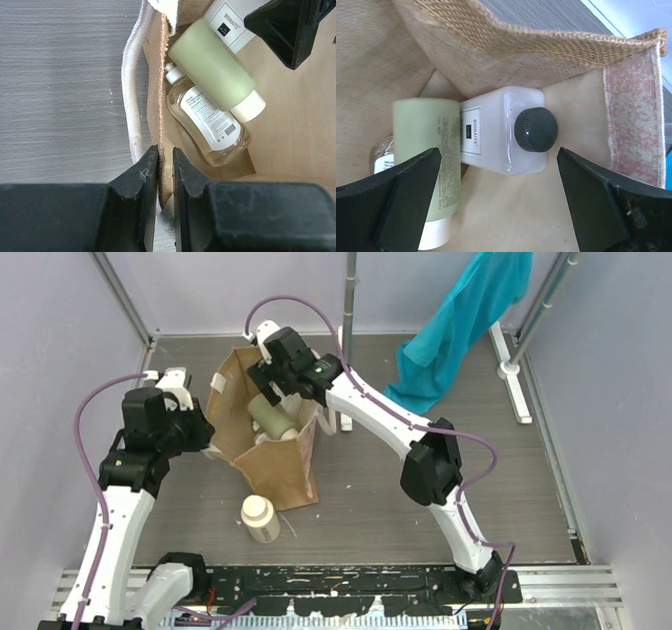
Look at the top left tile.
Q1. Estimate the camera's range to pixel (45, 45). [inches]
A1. About 13.5in.

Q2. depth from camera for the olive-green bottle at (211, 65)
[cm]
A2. About 26.9cm.

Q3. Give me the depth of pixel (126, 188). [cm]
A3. About 7.5cm.

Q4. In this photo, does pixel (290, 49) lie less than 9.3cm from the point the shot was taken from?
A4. Nope.

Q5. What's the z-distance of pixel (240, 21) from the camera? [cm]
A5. About 27.2cm.

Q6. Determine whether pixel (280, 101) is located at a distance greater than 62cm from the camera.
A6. Nope.

